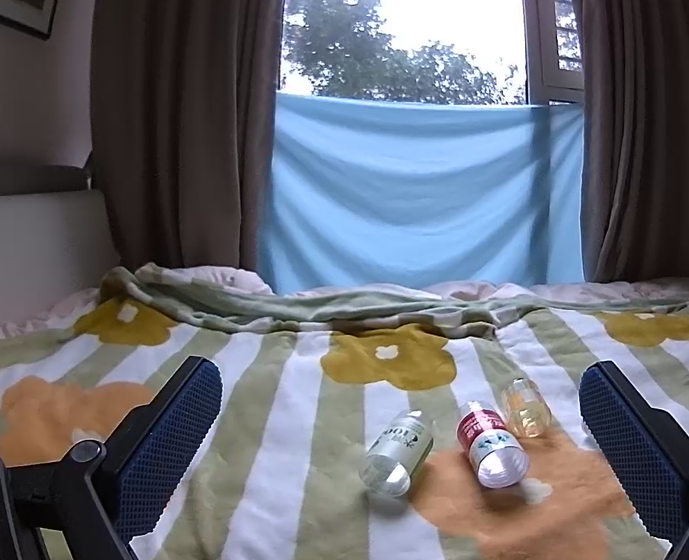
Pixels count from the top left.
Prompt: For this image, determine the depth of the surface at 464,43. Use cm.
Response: 123.2 cm.

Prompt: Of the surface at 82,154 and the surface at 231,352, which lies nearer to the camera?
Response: The surface at 231,352.

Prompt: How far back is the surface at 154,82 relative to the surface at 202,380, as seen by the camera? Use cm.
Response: 96.6 cm.

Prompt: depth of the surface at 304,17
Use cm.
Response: 121.7 cm.

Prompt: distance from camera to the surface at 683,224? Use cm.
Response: 110.1 cm.

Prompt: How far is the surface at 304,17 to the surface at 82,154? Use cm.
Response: 84.3 cm.

